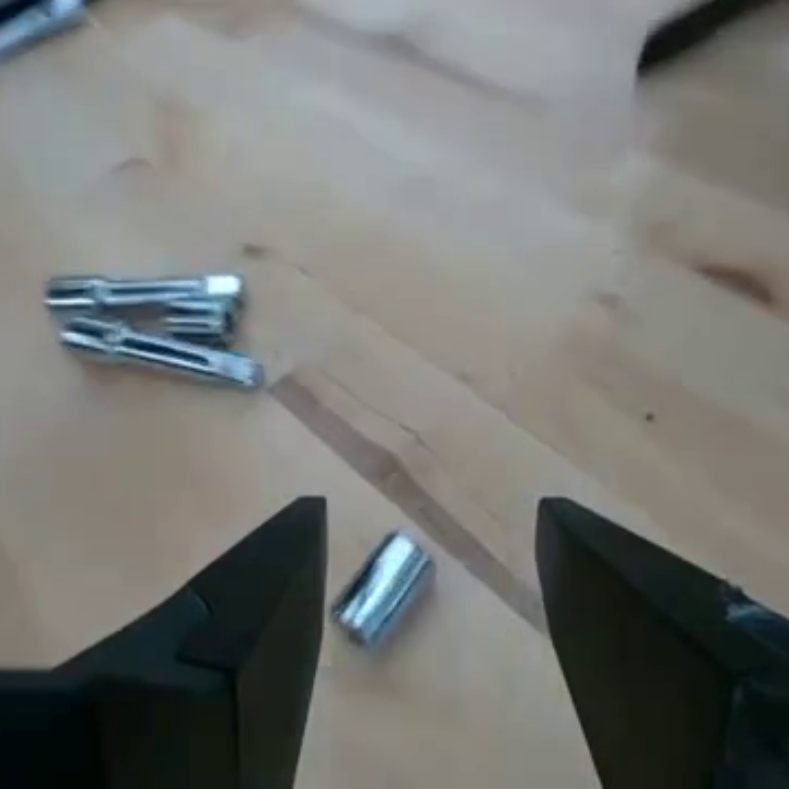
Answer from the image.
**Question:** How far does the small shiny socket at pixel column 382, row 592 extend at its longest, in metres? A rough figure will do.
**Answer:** 0.03 m

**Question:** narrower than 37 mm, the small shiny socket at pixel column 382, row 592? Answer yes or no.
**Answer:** yes

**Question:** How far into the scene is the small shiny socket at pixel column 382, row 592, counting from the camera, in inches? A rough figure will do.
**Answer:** 7 in

